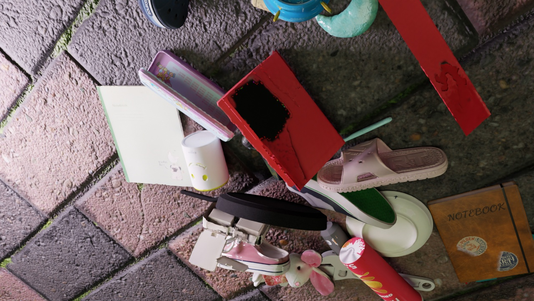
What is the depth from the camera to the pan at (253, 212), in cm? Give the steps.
Edge pixels: (181, 193), (326, 222)
Physical span across the view: about 31.2 cm
Apparent span = sqrt((326 - 181)^2 + (222 - 193)^2) = 148 px
Focal length: about 380 px
Depth = focal length * physical span / apparent span = 380 * 31.2 / 148 = 80.1 cm
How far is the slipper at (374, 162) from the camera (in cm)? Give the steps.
Edge pixels: (316, 176), (445, 154)
Physical span across the view: about 24.5 cm
Apparent span = sqrt((445 - 316)^2 + (176 - 154)^2) = 131 px
Depth = focal length * physical span / apparent span = 380 * 24.5 / 131 = 71.1 cm
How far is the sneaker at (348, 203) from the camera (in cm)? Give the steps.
Edge pixels: (286, 184), (396, 219)
Physical span across the view: about 23.8 cm
Apparent span = sqrt((396 - 286)^2 + (219 - 184)^2) = 115 px
Depth = focal length * physical span / apparent span = 380 * 23.8 / 115 = 78.6 cm
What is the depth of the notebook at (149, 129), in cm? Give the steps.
Edge pixels: (96, 86), (191, 186)
Physical span across the view: about 31.2 cm
Apparent span = sqrt((191 - 96)^2 + (186 - 86)^2) = 138 px
Depth = focal length * physical span / apparent span = 380 * 31.2 / 138 = 85.9 cm
